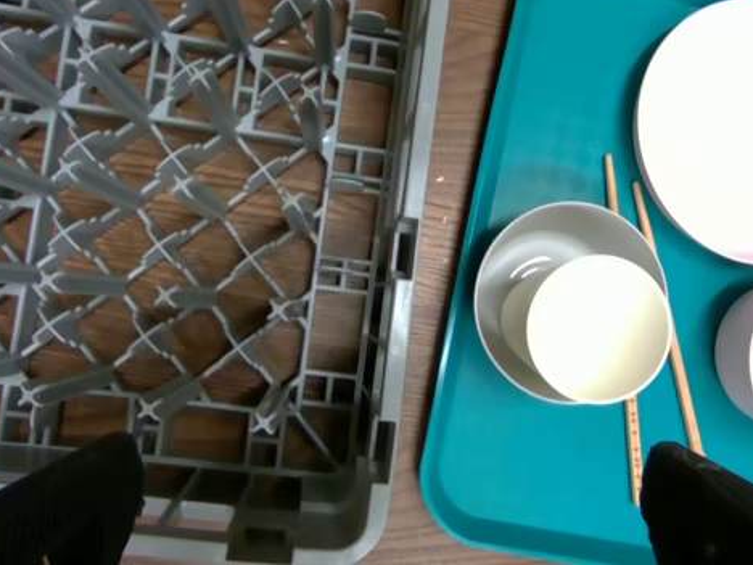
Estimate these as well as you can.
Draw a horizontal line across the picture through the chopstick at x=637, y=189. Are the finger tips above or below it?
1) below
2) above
1
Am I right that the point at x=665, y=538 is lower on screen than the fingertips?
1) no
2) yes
2
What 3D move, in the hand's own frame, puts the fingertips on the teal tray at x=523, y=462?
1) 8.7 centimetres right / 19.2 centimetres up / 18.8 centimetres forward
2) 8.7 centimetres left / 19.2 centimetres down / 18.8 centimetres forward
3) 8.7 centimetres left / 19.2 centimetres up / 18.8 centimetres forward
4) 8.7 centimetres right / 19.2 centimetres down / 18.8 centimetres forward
4
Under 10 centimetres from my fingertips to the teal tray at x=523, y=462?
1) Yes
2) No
2
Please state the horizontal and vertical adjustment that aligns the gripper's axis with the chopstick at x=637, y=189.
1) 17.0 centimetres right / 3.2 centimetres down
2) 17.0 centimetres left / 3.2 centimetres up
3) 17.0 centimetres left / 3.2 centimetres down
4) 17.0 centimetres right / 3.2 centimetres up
1
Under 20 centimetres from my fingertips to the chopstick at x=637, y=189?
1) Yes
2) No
2
